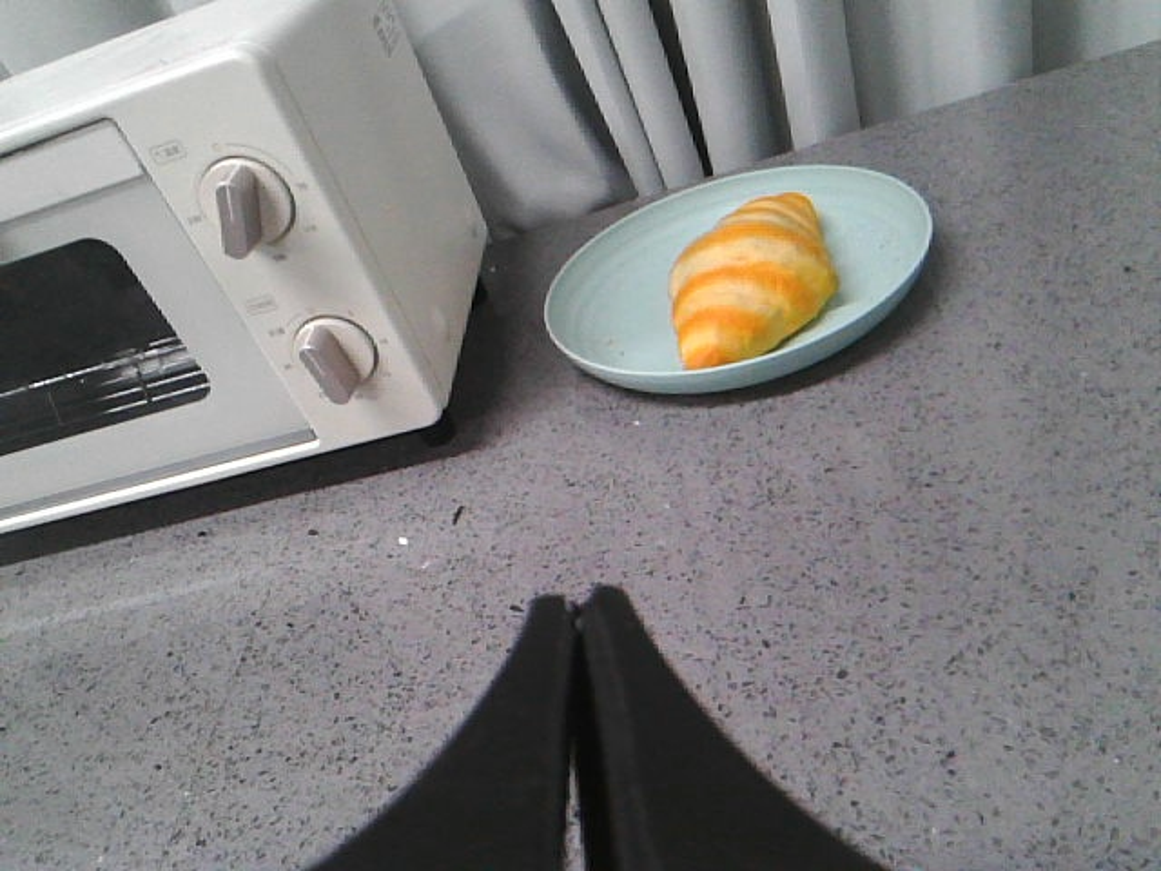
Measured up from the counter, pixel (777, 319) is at 2.0 cm.
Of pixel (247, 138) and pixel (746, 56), pixel (746, 56) is lower.
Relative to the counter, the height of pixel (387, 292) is 9.5 cm.
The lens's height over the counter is 25.7 cm.
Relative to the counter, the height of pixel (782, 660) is 0.0 cm.
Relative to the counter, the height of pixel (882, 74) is 1.9 cm.
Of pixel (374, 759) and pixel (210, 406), pixel (374, 759) is lower.
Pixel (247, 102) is 18.9 cm above the counter.
